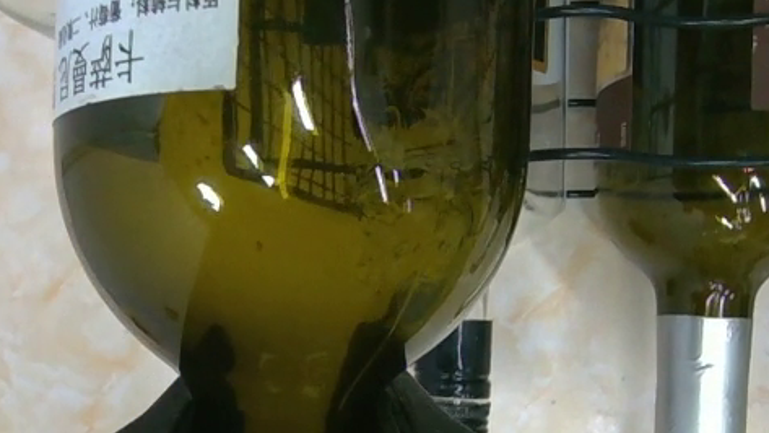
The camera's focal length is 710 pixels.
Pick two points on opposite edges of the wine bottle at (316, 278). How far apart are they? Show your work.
Physical size ≈ 6.0 cm
Endpoints: (91, 278), (488, 278)
Size in the image = 488 − 91 = 397 px
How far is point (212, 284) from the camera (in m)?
0.095
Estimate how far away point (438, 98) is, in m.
0.091
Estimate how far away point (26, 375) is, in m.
0.399
